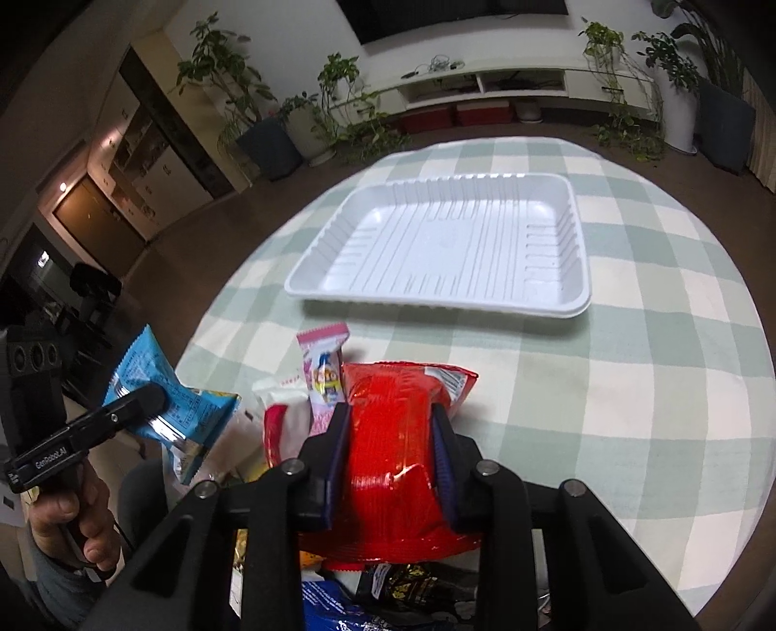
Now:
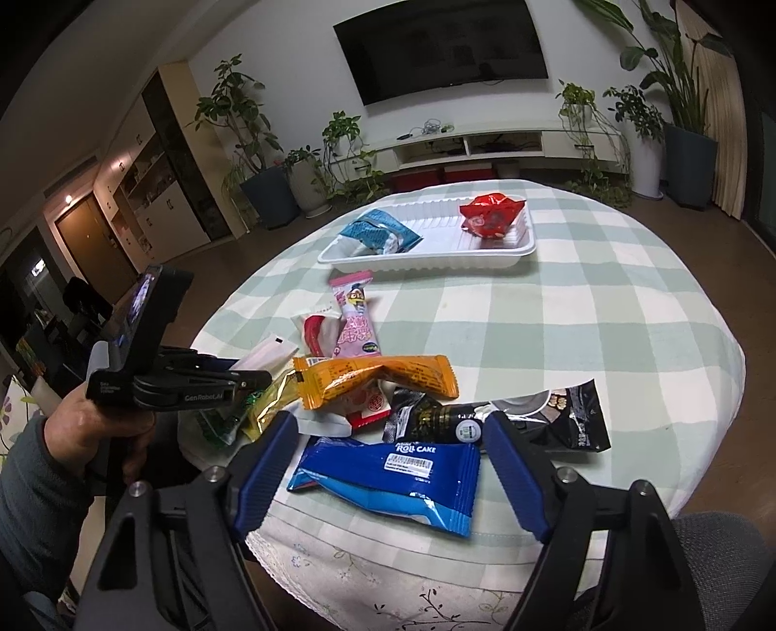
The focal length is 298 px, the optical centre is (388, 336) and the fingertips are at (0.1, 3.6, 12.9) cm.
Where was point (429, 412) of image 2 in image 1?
[405, 586]
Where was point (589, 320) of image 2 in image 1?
[641, 432]
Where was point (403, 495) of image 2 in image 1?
out of view
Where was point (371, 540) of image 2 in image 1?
out of view
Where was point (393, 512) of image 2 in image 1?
out of view
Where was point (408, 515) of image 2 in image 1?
out of view
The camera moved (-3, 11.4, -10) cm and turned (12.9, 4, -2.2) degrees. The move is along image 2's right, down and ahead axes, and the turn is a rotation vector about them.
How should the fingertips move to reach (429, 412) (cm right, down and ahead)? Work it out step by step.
In image 1: (405, 586)
Lens distortion: too large to triangulate
Estimated depth ≈ 18.5 cm
Right of the camera ≈ 2.7 cm
Down from the camera ≈ 4.8 cm
From the fingertips = (right, down, depth) − fingertips = (2.7, 4.8, 18.5) − (0.1, 3.6, 12.9) = (2.6, 1.2, 5.6) cm
Between the fingers? no
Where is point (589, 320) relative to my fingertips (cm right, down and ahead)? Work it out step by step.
In image 1: (641, 432)
Lens distortion: too large to triangulate
Estimated depth ≈ 22.7 cm
Right of the camera ≈ 18.4 cm
Down from the camera ≈ -1.5 cm
From the fingertips = (right, down, depth) − fingertips = (18.4, -1.5, 22.7) − (0.1, 3.6, 12.9) = (18.3, -5.1, 9.8) cm
Between the fingers? no
